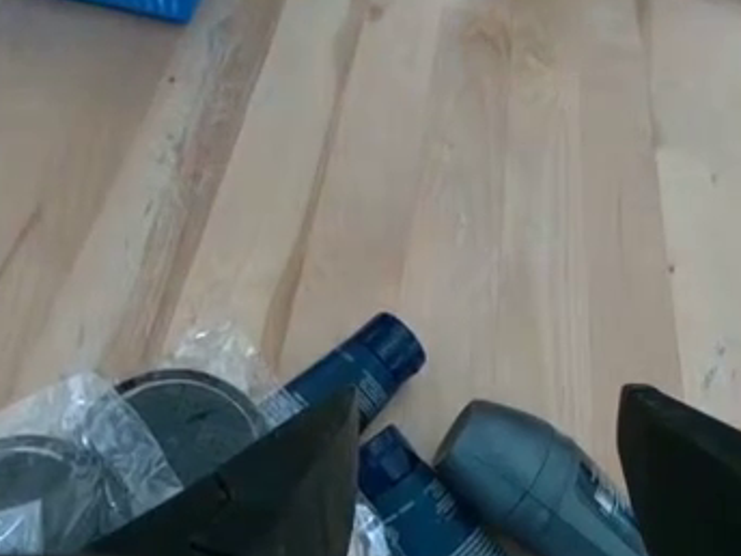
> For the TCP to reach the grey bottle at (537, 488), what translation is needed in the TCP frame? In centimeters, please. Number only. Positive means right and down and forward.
3, 9, 11
